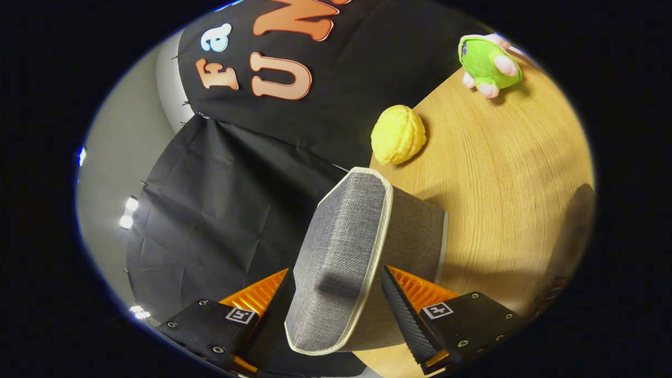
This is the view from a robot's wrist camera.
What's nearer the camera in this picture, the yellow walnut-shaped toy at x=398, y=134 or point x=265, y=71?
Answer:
yellow walnut-shaped toy at x=398, y=134
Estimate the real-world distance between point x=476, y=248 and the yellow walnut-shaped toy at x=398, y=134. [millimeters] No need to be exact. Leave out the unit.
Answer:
299
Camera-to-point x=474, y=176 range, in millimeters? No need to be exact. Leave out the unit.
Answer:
217
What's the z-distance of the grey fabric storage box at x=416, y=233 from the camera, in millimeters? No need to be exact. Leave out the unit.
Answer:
196
